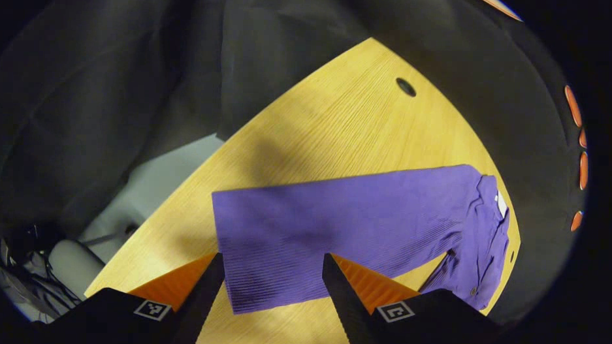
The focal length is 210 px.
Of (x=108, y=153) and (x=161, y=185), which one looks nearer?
(x=108, y=153)

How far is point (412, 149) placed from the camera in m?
0.317

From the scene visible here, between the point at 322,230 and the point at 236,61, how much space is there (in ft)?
2.002

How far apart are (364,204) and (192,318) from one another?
0.219 m

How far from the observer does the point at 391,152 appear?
0.966 feet

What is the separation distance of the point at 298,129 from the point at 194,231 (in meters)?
0.175

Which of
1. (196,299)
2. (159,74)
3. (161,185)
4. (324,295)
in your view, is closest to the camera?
(196,299)

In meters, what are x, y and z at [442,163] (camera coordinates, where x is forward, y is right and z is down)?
(0.340, 0.265, -0.019)

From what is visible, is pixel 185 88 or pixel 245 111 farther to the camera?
pixel 245 111

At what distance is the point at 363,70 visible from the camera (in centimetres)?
35.4

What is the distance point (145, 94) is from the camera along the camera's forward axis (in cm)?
41.4

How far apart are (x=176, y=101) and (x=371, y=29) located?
65.8 centimetres

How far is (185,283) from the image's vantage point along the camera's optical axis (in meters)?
0.089

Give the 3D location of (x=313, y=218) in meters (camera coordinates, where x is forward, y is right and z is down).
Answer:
(0.215, 0.009, 0.056)

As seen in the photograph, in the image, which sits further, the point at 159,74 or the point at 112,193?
the point at 112,193

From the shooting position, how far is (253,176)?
209 mm

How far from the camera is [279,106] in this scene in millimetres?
252

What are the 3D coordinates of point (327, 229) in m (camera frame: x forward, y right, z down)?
(0.216, 0.024, 0.070)

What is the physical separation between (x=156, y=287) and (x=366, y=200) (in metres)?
0.233

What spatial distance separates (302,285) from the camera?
182 millimetres

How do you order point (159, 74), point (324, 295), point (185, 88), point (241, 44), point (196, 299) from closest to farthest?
point (196, 299) → point (324, 295) → point (159, 74) → point (241, 44) → point (185, 88)

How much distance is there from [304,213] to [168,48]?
0.551 meters

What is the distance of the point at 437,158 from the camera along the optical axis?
0.338 m
